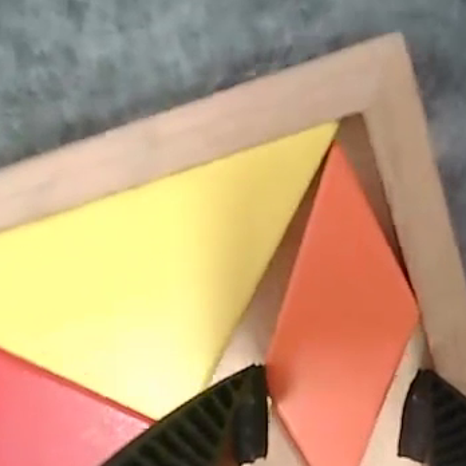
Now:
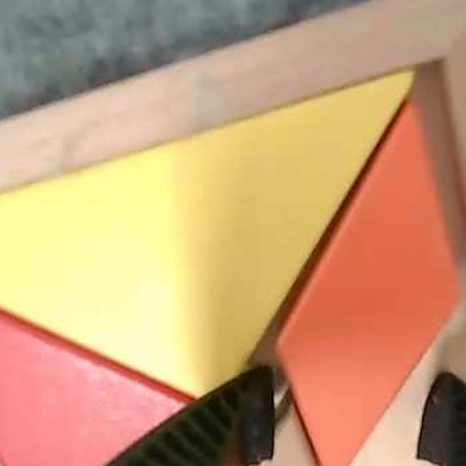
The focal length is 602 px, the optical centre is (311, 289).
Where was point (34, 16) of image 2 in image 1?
[13, 89]
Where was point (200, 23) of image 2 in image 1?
[154, 89]
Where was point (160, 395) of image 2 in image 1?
[128, 422]
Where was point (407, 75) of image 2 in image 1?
[331, 126]
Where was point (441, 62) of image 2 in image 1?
[358, 113]
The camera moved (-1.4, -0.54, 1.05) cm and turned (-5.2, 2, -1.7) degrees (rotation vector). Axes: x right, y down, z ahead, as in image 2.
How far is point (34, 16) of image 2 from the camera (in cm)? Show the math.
Match in image 1: (13, 89)
Lens distortion: small
Without the rotation = (13, 89) rotated by (5.2, -2, 1.7) degrees = (-18, 12)
Parallax in x = -18 - 34 = -52 px
Pixels from centre = -18 - 311 = -329 px
Depth = (focal length * move right - pixels from centre * move ahead) / parallax = (602 * (-1.4) - (-329) * 1.05) / (-52) = (-842.8 - (-345.45)) / (-52) = -497.35 / (-52) = 9.6 cm
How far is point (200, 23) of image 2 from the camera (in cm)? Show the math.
Match in image 1: (154, 89)
Lens distortion: small
Without the rotation = (154, 89) rotated by (5.2, -2, 1.7) degrees = (132, 19)
Parallax in x = 132 - 200 = -68 px
Pixels from centre = 132 - 311 = -179 px
Depth = (focal length * move right - pixels from centre * move ahead) / parallax = (602 * (-1.4) - (-179) * 1.05) / (-68) = (-842.8 - (-187.95)) / (-68) = -654.85 / (-68) = 9.6 cm
